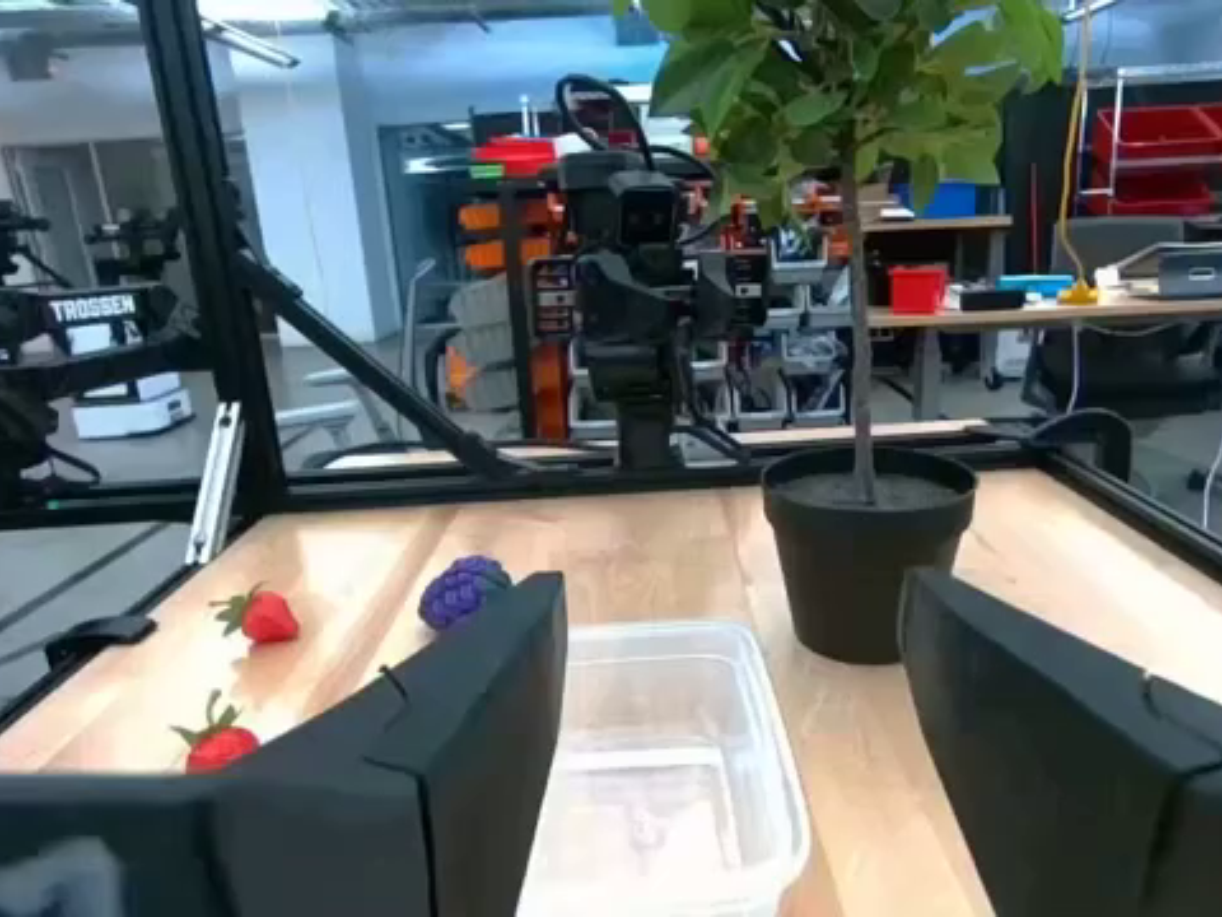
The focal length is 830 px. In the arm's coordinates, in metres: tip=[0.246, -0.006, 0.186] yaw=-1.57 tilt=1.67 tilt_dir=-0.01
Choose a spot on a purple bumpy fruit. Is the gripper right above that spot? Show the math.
Purple bumpy fruit: at (477, 576)
Going straight down, the gripper lands: below the image
Offset right in the image ≈ -0.125 m
Offset up in the image ≈ 0.367 m
Image right, in the arm's axes = (cos(yaw), sin(yaw)) = (cos(-1.57), sin(-1.57)) = (0.001, -1.000)
Image up, in the arm's axes = (-sin(yaw), cos(yaw)) = (1.000, 0.001)
Move = offset right × image right + offset up × image up = -0.125 × (0.001, -1.000) + 0.367 × (1.000, 0.001) = (0.367, 0.125) m
Target = tip + move = (0.246, -0.006) + (0.367, 0.125) = (0.613, 0.119) m
Length of the move = √(0.367² + 0.125²) = 0.388 m
Lined up (within 0.02 m)? 0.388 ≥ 0.02, so no
